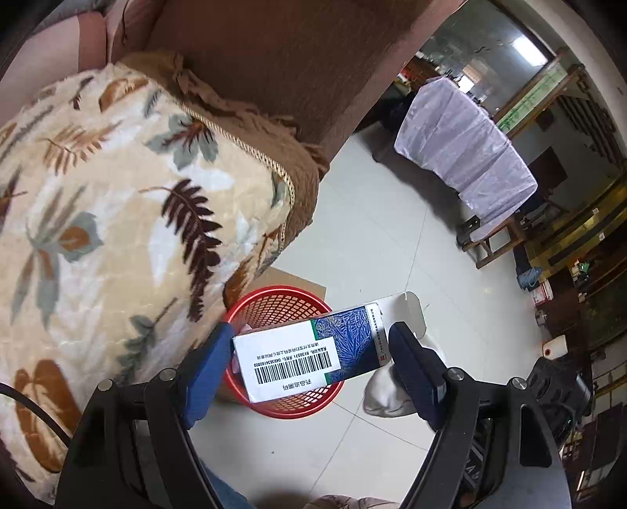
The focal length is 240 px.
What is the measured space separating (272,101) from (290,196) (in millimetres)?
212

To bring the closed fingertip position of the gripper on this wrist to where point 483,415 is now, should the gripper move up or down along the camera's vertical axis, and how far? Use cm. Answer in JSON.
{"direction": "down", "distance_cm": 1.9}

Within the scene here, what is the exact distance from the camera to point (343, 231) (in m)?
1.001

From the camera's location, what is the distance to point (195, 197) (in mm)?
260

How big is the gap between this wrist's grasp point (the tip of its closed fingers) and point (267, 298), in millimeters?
268

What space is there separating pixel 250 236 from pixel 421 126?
54.57 inches

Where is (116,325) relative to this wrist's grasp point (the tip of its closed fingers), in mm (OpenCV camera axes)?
(-188, 28, 39)

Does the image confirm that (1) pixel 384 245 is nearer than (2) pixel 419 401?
No

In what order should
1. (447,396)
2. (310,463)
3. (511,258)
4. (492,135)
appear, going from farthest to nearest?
(511,258)
(492,135)
(310,463)
(447,396)

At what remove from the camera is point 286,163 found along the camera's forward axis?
14.26 inches

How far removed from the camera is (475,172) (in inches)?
46.28

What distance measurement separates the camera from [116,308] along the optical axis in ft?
0.572

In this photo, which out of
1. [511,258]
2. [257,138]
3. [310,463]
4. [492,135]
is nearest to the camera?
[257,138]

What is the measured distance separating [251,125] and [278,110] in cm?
7.0

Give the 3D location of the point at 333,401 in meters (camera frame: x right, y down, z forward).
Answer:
(0.065, 0.420, 0.631)

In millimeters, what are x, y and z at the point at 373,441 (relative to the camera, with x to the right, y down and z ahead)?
(205, 599, 611)

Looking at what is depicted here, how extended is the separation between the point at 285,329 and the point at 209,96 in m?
0.445

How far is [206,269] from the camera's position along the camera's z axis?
0.849 ft

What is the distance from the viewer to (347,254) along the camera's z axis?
0.945m

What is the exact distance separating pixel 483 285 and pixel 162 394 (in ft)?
6.498

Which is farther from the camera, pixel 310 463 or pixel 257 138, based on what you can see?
pixel 310 463

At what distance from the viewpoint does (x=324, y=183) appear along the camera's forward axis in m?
1.099

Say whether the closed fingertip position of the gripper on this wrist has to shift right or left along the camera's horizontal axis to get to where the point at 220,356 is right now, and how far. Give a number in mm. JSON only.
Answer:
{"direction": "left", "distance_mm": 40}

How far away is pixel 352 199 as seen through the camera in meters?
1.138

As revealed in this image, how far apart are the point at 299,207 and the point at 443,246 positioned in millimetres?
1311

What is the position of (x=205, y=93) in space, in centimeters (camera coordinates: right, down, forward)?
(-19.8, -31.4, 33.8)
